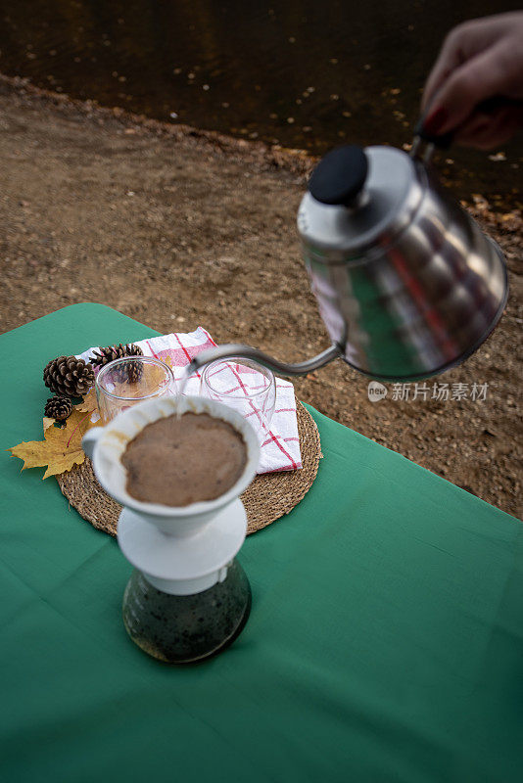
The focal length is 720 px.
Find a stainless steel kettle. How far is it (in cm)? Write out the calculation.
Position in the image: (391, 268)
Endpoints: (364, 151), (417, 377)
Size in the image = √((417 - 364)² + (377 - 151)²) = 232 px
True size ≈ 17.2 cm
Depth = focal length × true size / size in the image = 720 × 17.2 / 232 = 53.4 cm
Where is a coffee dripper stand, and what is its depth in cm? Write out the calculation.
Position in the image: (178, 546)
Endpoints: (153, 401), (198, 660)
Size in the image = √((198 - 153)² + (660 - 401)²) = 263 px
True size ≈ 21.7 cm
Depth = focal length × true size / size in the image = 720 × 21.7 / 263 = 59.4 cm
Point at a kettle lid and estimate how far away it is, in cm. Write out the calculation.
Position in the image: (358, 197)
Endpoints: (300, 230), (415, 164)
Size in the image = √((415 - 300)² + (230 - 164)²) = 133 px
True size ≈ 9.4 cm
Depth = focal length × true size / size in the image = 720 × 9.4 / 133 = 50.9 cm
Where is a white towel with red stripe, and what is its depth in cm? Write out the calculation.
Position in the image: (284, 408)
Endpoints: (149, 338), (300, 453)
Size in the image = √((300 - 149)² + (453 - 338)²) = 190 px
True size ≈ 22.4 cm
Depth = focal length × true size / size in the image = 720 × 22.4 / 190 = 84.9 cm
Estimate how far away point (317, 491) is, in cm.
77.2
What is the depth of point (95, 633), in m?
0.649
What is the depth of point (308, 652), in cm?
64.4
